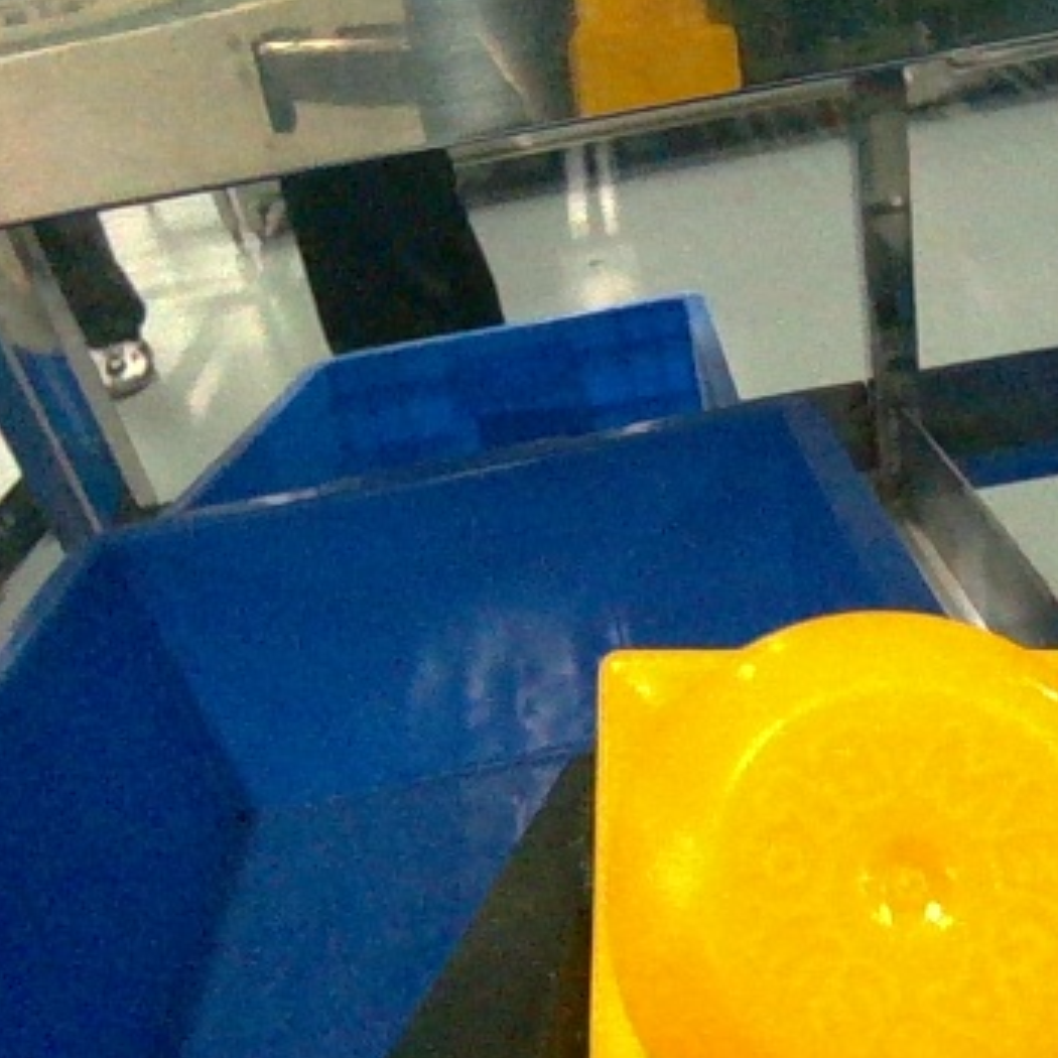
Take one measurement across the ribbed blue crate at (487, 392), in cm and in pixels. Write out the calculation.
Physical size ≈ 33.0 cm
Edge pixels: (243, 439), (722, 348)
Size in the image = sqrt((722 - 243)^2 + (439 - 348)^2) = 488 px
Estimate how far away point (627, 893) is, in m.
0.06
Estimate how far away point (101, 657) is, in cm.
53.6
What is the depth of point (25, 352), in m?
0.88
